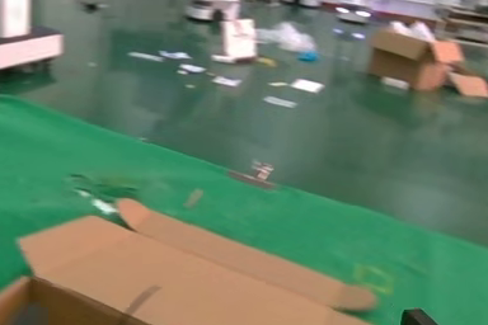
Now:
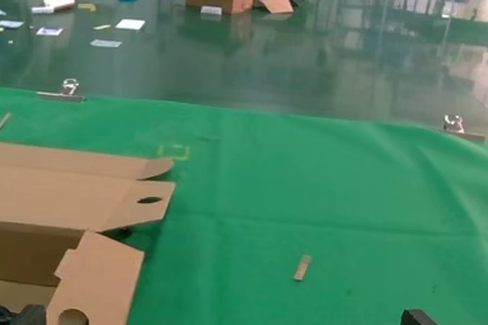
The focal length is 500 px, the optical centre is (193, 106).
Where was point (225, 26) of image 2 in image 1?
[407, 101]
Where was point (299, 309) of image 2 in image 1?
out of view
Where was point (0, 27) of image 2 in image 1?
[182, 70]
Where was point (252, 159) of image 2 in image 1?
[471, 313]
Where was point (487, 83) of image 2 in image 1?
out of view
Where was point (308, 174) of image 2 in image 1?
out of view
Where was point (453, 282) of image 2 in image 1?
out of view
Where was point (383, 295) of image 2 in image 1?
out of view
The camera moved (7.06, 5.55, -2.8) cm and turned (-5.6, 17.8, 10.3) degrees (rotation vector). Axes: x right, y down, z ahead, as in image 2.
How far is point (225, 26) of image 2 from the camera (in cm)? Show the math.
Match in image 1: (407, 101)
Lens distortion: small
Without the rotation = (407, 101) rotated by (5.6, -17.8, -10.3) degrees = (234, 32)
Parallax in x = 234 − 225 = 9 px, too small to triangulate
Estimated depth ≈ 377.7 cm
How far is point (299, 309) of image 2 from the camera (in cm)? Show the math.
Match in image 1: out of view, so can't triangulate
Estimated depth ≈ 40.9 cm
